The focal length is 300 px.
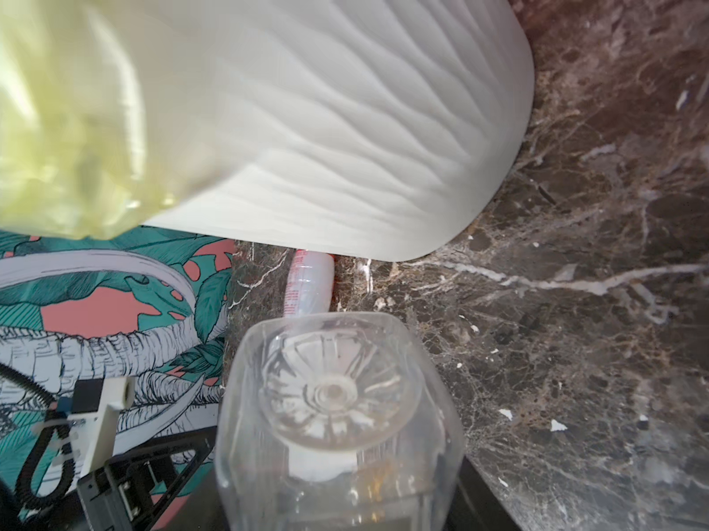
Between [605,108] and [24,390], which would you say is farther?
[24,390]

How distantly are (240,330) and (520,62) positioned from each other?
1.825 feet

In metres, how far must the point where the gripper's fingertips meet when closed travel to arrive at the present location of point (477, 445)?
0.161

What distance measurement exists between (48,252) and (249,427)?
68.6cm

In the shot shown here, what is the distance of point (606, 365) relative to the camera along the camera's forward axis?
0.168m

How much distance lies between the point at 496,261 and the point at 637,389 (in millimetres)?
97

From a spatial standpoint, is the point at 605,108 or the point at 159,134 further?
the point at 605,108

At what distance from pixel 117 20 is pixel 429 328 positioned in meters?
0.244

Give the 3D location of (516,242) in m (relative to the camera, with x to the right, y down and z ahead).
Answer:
(0.111, -0.015, 0.212)

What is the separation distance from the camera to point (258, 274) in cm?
55.4

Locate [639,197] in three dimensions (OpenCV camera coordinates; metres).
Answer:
(0.152, -0.034, 0.169)

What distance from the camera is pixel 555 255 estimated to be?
0.194m

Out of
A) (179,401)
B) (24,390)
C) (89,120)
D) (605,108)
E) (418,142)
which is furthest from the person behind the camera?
(179,401)

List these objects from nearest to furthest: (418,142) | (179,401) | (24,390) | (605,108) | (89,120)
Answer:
(89,120) < (418,142) < (605,108) < (24,390) < (179,401)

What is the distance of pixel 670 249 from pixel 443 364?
0.144 meters

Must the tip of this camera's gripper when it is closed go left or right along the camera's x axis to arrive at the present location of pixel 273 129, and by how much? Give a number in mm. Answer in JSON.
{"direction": "left", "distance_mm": 28}

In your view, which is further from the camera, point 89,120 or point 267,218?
point 267,218

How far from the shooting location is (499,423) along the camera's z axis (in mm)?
203

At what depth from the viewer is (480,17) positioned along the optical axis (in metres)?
0.161

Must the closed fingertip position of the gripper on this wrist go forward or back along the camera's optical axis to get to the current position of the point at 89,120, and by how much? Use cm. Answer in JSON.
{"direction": "back", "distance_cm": 1.7}

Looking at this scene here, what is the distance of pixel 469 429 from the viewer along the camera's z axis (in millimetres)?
217

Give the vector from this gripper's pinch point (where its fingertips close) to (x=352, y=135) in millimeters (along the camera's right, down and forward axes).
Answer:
(4, -109, 45)

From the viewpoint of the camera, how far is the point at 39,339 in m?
0.488

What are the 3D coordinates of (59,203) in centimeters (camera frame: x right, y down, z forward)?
(-10.2, -2.0, 9.7)

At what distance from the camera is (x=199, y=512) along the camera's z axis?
0.202 feet

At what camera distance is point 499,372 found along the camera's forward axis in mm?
208

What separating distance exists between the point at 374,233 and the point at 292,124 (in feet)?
0.328
